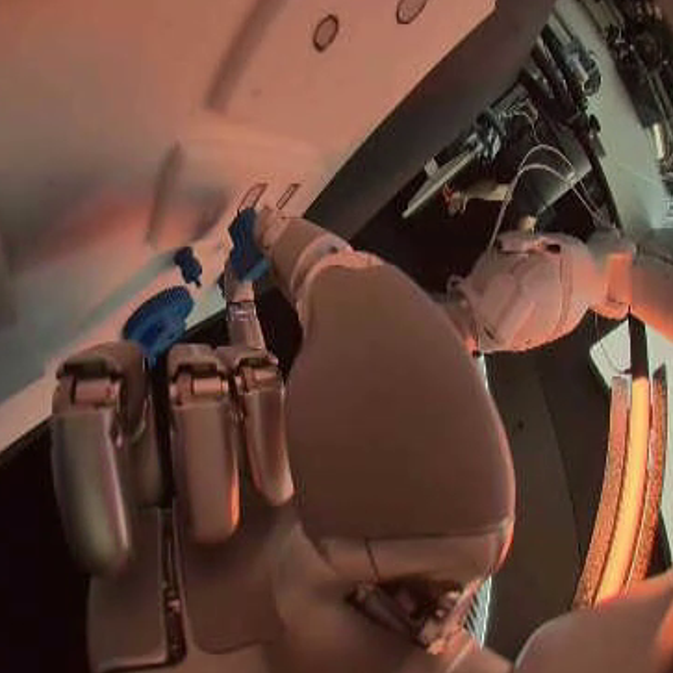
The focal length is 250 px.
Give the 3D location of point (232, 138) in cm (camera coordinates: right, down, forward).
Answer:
(-4.2, -6.8, 8.7)

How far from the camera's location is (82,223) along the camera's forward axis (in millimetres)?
56

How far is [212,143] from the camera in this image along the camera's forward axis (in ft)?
0.265

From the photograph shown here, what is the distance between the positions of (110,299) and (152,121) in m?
0.094

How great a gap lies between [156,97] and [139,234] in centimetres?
6.0

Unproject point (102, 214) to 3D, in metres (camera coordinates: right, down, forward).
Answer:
(-0.086, -0.037, 0.063)

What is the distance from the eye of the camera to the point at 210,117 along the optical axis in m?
0.071

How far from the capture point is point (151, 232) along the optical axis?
0.094m

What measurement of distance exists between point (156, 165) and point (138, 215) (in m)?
0.023

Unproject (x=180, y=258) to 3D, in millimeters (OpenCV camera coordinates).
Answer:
(-95, -38, 132)

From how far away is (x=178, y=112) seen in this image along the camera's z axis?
5.9cm

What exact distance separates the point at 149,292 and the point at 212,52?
5.15 inches

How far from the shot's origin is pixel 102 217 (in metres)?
0.064

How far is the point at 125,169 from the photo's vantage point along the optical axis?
0.192ft

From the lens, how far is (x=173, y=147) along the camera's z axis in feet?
0.226

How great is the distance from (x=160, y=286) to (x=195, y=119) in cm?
10.9

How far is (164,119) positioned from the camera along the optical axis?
0.057m
